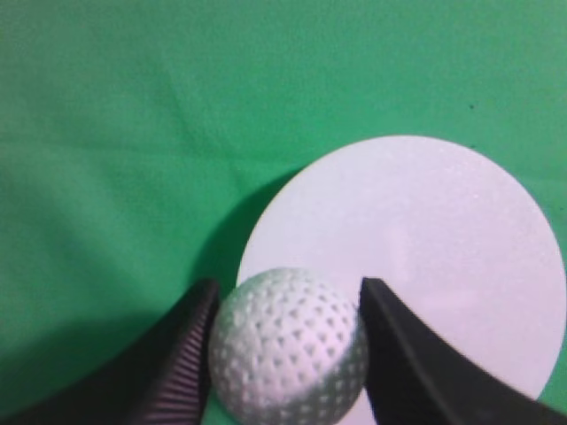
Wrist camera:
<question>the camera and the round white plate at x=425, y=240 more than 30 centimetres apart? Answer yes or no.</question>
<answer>No.</answer>
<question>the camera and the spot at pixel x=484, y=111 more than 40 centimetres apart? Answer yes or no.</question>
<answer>No.</answer>
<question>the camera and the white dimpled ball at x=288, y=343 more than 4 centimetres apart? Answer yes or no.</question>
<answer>Yes.</answer>
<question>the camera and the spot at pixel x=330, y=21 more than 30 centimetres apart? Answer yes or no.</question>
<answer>No.</answer>
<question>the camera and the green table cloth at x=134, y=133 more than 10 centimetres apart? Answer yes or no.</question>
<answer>Yes.</answer>
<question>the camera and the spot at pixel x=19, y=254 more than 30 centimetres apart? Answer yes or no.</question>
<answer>No.</answer>
